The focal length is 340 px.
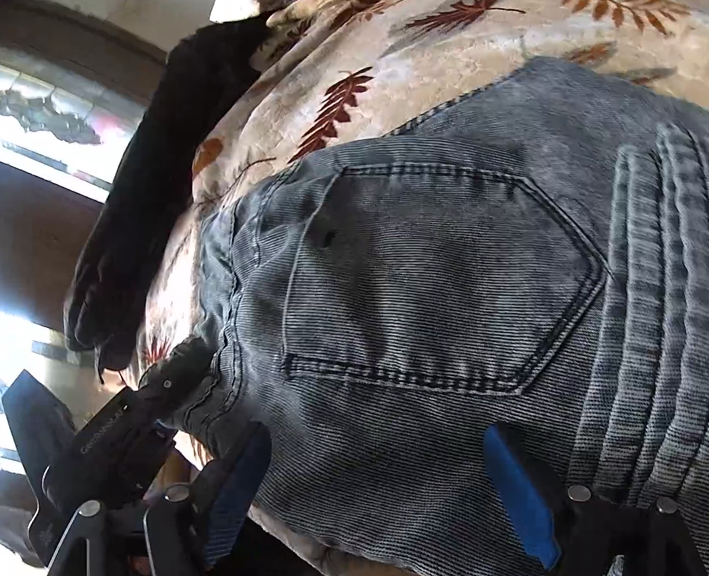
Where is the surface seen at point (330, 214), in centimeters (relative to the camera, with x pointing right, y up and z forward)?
(-1.1, 3.3, 14.7)

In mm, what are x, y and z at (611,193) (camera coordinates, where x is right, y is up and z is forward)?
(99, 41, 100)

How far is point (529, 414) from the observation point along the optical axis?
8.9cm

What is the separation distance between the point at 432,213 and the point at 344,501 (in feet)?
0.38

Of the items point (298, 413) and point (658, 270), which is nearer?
point (658, 270)

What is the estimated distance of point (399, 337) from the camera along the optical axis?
0.374ft

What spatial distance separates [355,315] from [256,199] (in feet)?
0.37

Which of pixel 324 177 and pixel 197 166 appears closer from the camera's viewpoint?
pixel 324 177

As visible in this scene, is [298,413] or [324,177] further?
[324,177]

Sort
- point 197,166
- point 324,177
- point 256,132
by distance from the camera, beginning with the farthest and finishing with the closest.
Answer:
point 197,166 → point 256,132 → point 324,177

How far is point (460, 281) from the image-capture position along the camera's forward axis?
0.381 feet

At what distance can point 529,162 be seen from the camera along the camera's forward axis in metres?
0.12

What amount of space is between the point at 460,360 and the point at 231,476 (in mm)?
79

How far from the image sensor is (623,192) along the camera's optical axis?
3.80 inches

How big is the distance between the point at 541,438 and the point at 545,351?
0.03m

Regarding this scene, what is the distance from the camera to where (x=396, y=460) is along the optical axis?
102 mm

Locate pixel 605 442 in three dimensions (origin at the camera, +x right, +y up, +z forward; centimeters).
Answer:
(7.4, -4.3, 7.0)

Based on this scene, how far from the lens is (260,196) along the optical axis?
190 mm

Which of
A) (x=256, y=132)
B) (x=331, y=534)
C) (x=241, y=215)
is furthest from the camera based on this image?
(x=256, y=132)

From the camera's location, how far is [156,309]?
0.37 meters

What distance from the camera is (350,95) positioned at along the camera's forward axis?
26.8cm

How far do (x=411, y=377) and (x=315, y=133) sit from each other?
0.24 m

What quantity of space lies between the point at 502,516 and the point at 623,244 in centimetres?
10.1
